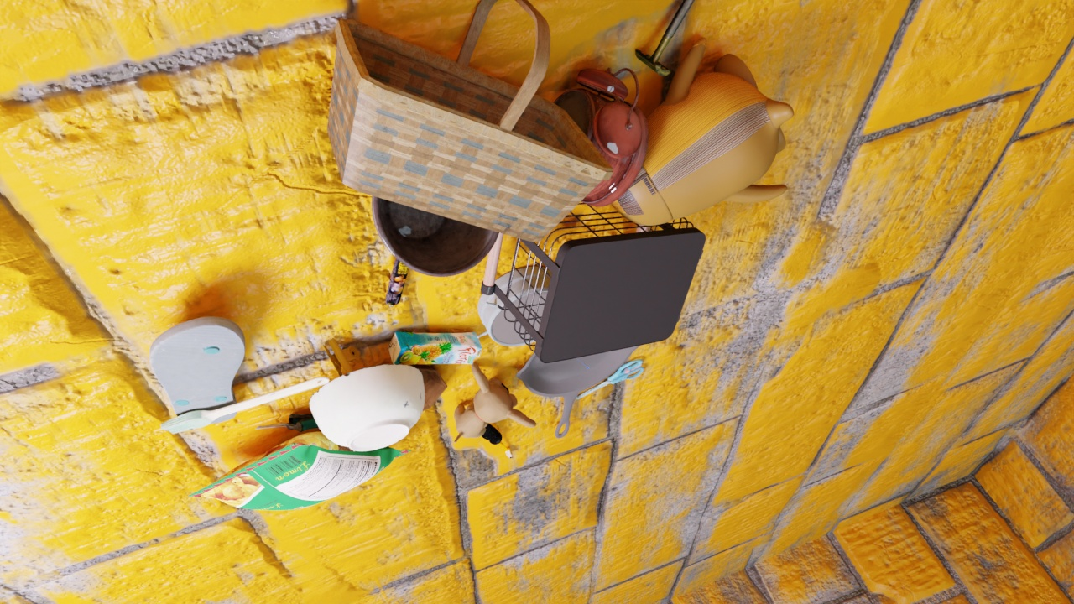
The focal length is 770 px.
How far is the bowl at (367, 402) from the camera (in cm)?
102.5
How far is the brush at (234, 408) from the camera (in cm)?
96.7
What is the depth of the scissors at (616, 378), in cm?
135.5
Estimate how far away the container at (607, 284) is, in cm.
95.0
